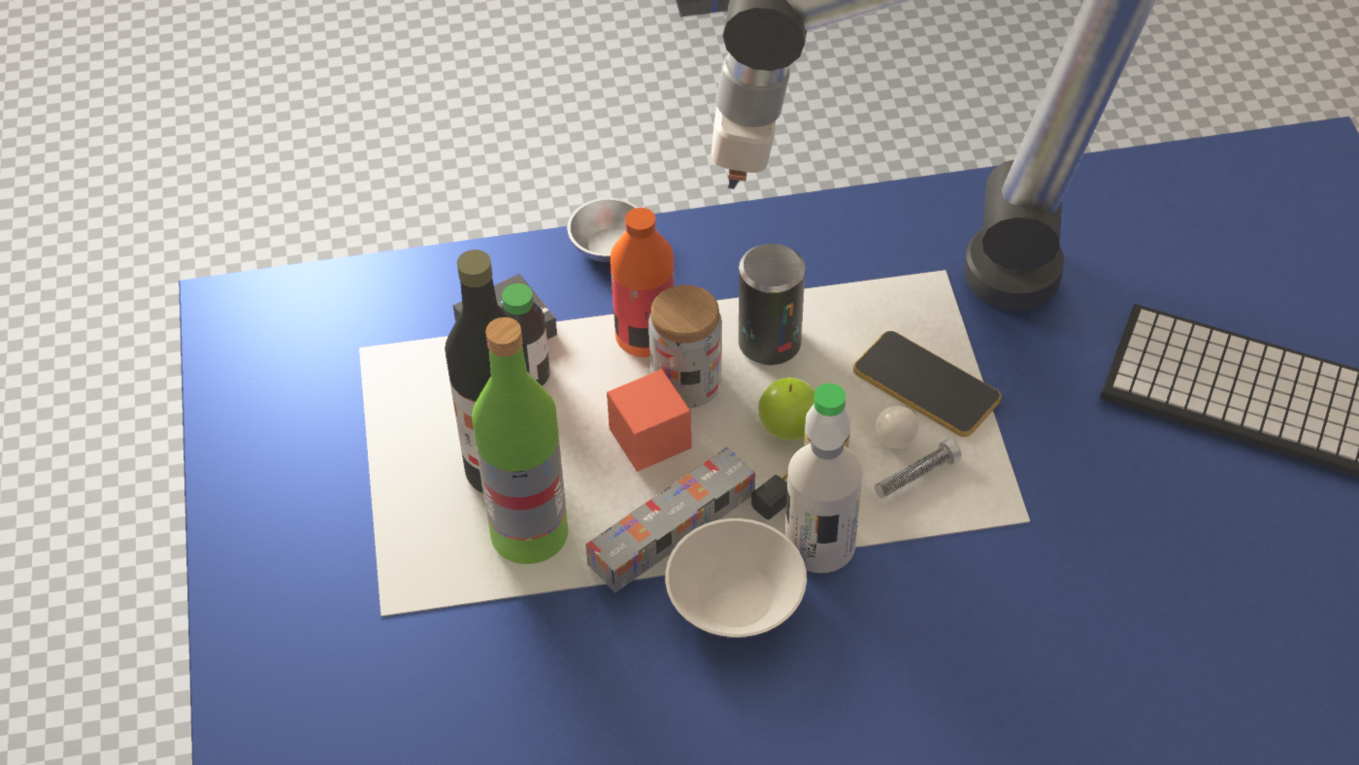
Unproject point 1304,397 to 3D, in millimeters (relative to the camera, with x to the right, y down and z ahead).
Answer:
(631, 15, 1994)

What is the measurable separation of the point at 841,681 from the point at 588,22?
1.88 m

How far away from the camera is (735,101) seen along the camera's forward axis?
1959 millimetres

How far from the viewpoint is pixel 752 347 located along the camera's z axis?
203.1cm

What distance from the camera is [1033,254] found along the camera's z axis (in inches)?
80.07

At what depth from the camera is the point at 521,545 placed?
73.77 inches

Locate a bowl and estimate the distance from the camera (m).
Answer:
(736, 578), 1.880 m

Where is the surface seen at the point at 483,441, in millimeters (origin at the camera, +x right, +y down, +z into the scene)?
(-175, 52, 1764)

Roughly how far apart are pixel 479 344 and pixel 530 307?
0.576 feet

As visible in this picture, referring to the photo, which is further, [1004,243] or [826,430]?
[1004,243]

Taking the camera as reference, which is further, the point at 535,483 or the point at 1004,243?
the point at 1004,243

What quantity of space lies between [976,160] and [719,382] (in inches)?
52.32

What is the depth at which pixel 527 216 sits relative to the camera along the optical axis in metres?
3.15

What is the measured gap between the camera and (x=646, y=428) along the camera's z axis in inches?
75.67

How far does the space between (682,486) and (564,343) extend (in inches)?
9.86

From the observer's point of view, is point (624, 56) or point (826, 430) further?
point (624, 56)

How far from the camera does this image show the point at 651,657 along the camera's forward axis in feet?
6.02

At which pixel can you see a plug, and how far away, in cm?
(771, 496), 191.2 cm

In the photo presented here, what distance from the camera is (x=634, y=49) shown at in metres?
3.40
